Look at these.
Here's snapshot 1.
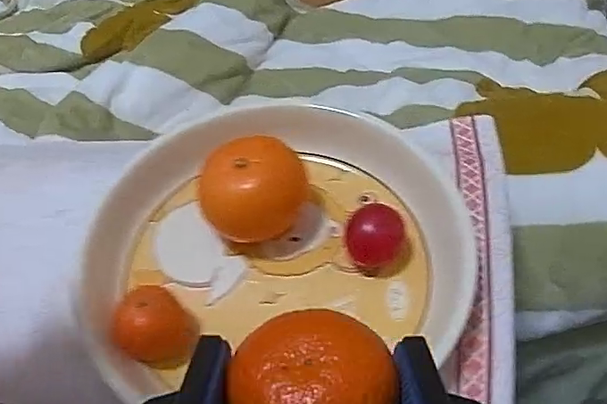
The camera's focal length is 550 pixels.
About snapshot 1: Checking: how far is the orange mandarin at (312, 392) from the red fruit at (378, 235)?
175 millimetres.
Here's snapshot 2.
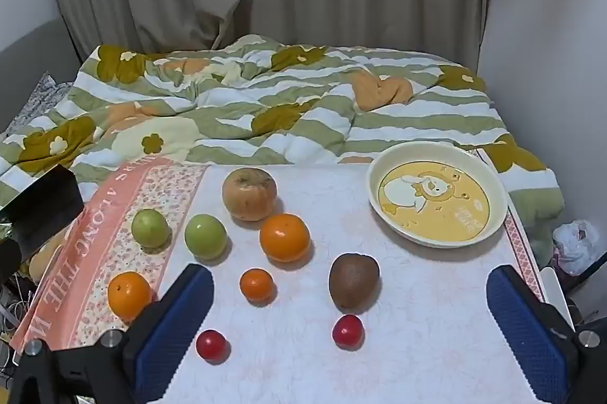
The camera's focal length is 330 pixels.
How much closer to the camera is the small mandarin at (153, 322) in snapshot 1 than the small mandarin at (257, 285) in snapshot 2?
80 millimetres.
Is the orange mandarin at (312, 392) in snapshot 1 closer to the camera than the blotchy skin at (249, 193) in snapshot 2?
Yes.
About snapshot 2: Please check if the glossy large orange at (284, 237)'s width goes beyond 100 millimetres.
No.
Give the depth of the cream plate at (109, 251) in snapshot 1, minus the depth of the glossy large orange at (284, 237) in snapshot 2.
-69 millimetres.
